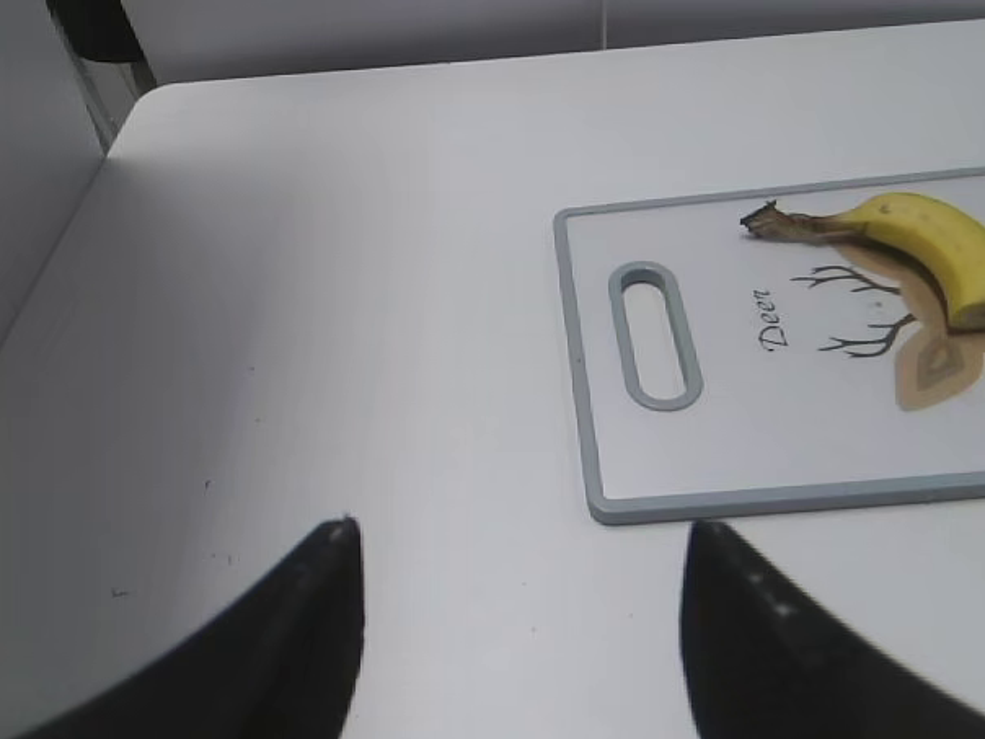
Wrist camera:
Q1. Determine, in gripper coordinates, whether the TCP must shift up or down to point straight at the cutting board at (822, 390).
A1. down

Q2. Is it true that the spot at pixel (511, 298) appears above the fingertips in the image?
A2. yep

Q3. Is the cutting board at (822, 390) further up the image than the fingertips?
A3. yep

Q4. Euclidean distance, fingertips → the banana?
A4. ~38.8 centimeters

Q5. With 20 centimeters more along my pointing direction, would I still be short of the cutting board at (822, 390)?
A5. yep

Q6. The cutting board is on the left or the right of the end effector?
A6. right

